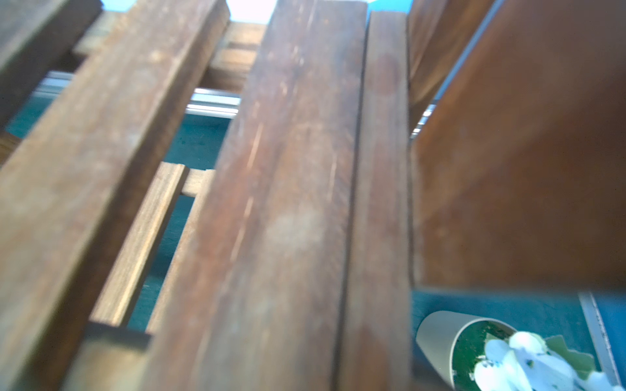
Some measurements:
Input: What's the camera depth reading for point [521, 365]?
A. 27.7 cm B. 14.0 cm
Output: B. 14.0 cm
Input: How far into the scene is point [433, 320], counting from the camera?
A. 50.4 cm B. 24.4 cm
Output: B. 24.4 cm
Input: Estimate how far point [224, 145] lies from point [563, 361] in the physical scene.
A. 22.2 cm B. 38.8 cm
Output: A. 22.2 cm
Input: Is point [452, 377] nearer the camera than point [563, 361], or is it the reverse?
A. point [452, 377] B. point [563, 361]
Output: B. point [563, 361]
